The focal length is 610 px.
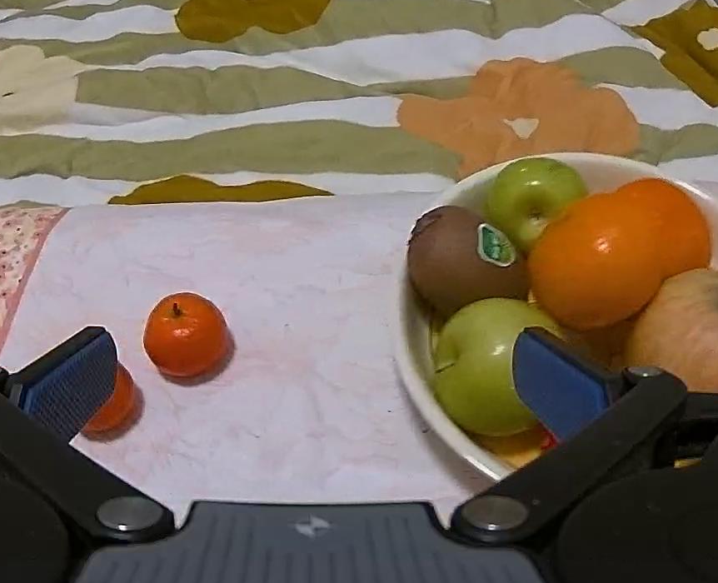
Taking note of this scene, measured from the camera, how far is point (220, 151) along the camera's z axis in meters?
0.680

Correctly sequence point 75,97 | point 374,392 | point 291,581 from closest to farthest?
point 291,581
point 374,392
point 75,97

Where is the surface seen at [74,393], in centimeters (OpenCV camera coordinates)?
(-5.2, 2.1, 10.6)

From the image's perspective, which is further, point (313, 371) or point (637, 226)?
point (313, 371)

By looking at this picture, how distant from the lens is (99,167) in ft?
2.290

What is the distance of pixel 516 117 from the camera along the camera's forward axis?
68.4 cm

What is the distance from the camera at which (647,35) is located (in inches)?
31.36

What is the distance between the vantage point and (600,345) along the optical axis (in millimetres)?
249

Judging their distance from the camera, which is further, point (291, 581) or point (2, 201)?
point (2, 201)

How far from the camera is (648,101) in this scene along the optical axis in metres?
0.673

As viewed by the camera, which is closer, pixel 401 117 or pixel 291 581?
pixel 291 581

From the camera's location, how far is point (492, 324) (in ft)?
0.761

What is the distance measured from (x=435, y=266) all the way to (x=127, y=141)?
1.895 ft

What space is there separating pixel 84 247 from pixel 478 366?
0.786 feet

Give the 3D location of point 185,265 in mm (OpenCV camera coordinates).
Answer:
(-94, -13, 330)

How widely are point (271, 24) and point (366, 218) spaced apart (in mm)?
581

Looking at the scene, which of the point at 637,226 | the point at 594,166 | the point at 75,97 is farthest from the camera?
the point at 75,97

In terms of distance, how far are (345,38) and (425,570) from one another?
79.8cm

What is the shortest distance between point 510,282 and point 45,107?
0.721 m

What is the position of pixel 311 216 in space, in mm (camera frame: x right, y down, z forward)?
(-27, -43, 353)

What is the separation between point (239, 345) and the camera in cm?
29.7

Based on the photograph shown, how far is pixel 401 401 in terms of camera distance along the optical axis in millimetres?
274

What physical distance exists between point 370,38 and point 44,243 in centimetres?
55.6
